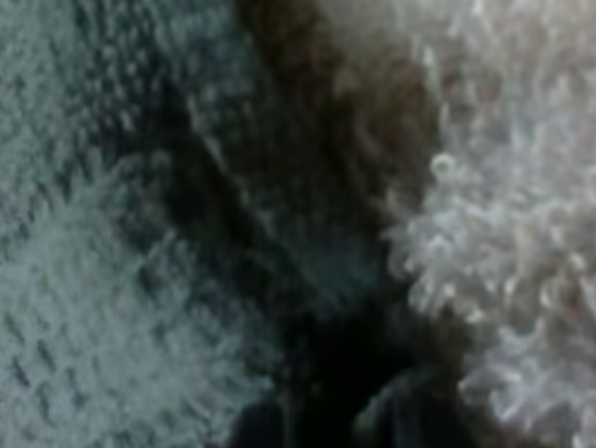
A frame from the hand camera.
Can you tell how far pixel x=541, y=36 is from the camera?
That's 9.2cm.
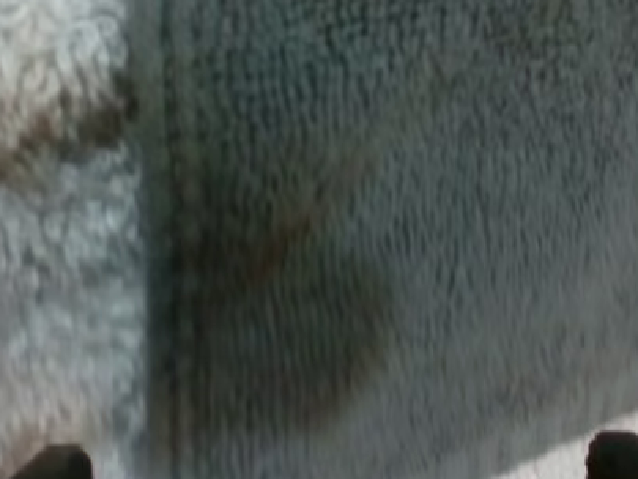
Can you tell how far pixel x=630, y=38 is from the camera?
That's 14.5cm.
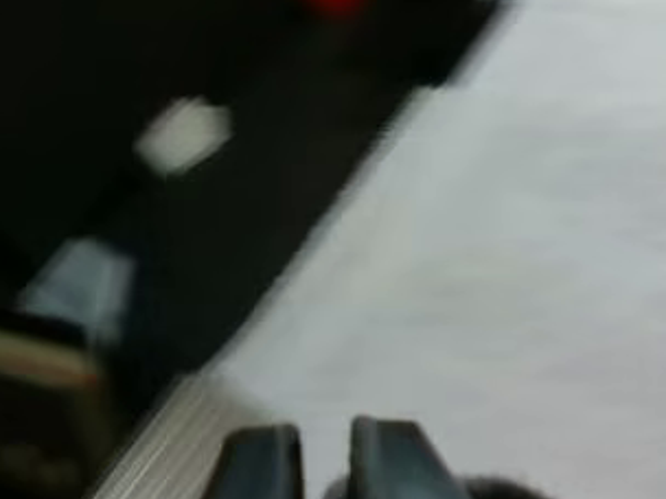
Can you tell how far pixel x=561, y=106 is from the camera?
That's 72.7cm.
